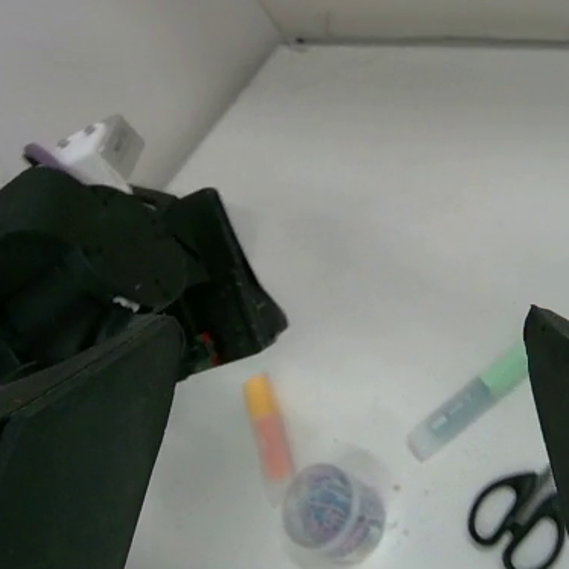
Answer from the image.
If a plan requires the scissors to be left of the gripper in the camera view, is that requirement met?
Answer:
no
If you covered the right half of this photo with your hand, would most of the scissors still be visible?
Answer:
no
